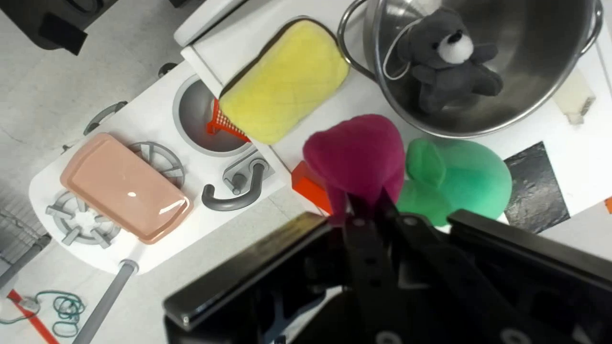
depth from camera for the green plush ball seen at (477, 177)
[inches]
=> Approximately 8.9 inches
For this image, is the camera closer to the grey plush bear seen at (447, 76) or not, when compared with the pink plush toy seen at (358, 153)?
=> No
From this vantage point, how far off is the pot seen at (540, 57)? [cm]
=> Approximately 21.3 centimeters
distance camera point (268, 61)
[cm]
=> Approximately 20.8 centimeters
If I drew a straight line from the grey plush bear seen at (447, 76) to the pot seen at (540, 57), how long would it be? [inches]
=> Approximately 2.1 inches
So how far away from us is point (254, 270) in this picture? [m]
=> Approximately 0.097 meters
